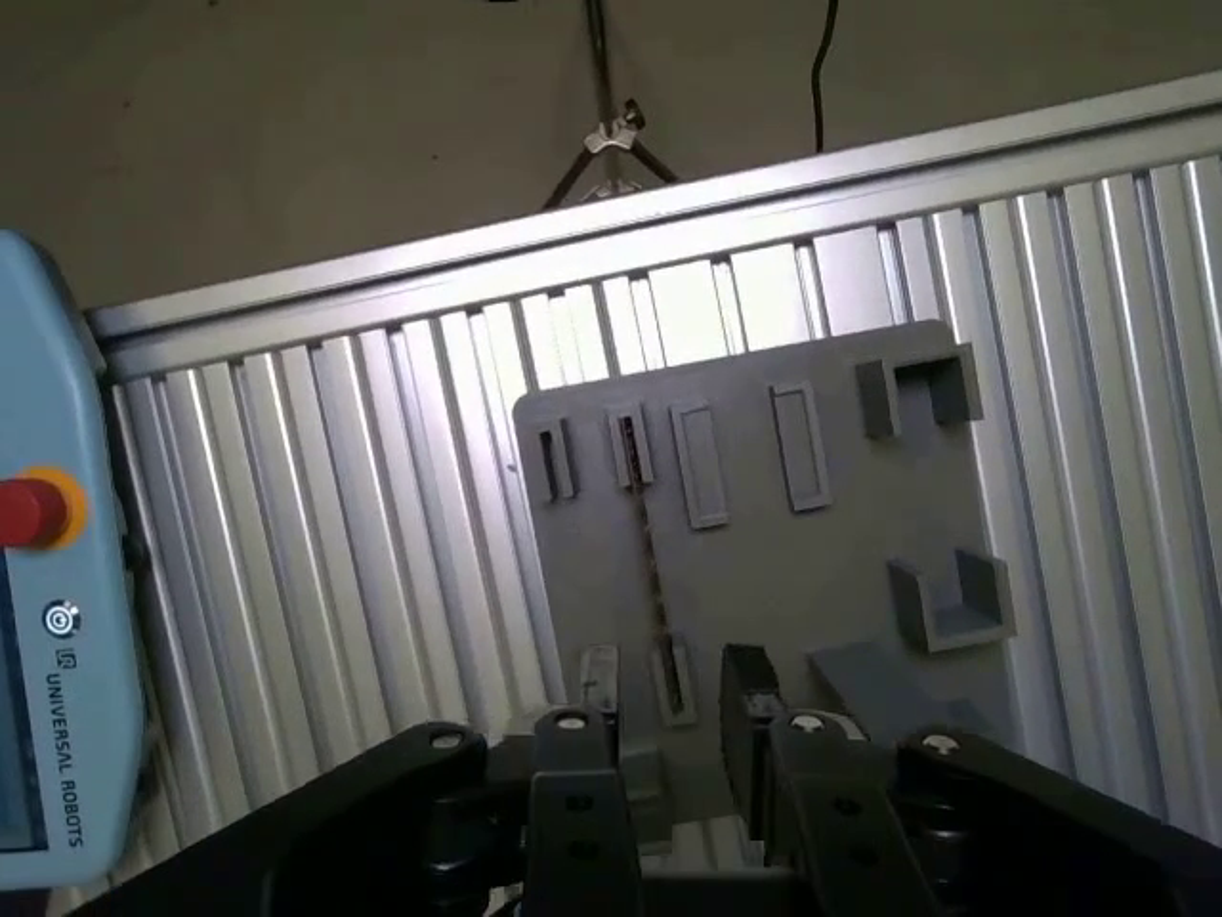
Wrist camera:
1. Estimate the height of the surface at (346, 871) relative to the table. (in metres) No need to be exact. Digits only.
0.27
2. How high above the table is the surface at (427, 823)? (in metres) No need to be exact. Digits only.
0.26
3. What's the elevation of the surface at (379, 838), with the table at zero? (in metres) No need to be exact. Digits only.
0.27
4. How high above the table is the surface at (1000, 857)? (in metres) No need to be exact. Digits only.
0.26
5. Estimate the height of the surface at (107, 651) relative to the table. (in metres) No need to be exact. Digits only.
0.04
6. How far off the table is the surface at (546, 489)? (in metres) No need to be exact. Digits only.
0.02
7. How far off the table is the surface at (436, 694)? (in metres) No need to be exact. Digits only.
0.00
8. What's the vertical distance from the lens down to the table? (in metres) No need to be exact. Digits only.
0.36
